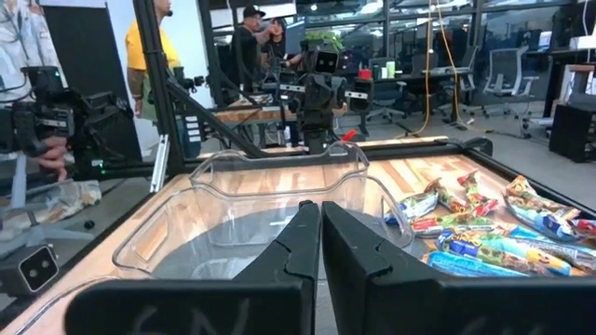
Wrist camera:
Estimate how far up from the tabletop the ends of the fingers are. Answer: About 19.5 centimetres
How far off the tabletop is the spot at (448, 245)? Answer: About 2.5 centimetres
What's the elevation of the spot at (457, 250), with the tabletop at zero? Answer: About 2.4 centimetres
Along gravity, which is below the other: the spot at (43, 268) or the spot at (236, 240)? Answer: The spot at (236, 240)
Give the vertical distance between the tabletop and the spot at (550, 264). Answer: About 2.0 centimetres
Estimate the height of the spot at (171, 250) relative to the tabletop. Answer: About 0.0 centimetres
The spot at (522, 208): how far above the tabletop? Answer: About 1.9 centimetres
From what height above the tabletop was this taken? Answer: About 24.9 centimetres
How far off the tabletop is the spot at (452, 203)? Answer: About 1.7 centimetres
